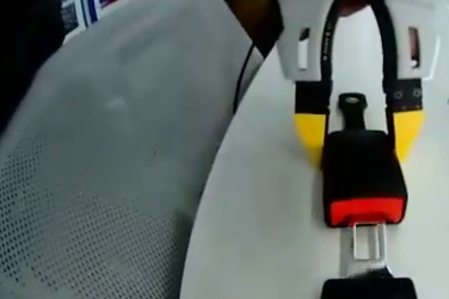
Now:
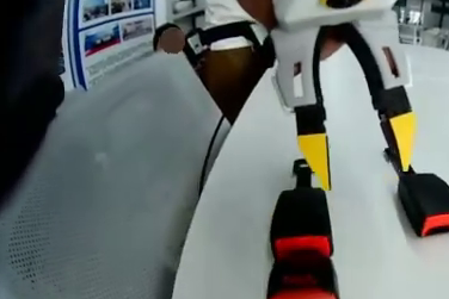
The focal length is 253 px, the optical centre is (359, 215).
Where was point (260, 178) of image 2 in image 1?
hidden
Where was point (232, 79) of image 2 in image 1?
[262, 18]
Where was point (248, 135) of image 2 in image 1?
hidden
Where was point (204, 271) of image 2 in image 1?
[226, 233]
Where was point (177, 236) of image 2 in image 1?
[192, 186]
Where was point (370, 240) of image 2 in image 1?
[443, 205]
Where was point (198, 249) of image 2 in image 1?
[219, 204]
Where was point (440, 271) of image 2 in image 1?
out of view
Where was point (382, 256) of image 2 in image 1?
out of view
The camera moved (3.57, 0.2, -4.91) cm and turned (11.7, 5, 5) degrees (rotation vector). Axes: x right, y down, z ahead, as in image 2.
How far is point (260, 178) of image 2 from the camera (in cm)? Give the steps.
Same point in image 1: hidden, so can't triangulate
Depth by eye ~ 28.4 cm
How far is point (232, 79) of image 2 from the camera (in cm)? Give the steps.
Same point in image 1: (262, 18)
Lens distortion: too large to triangulate
Depth by eye ~ 89.9 cm
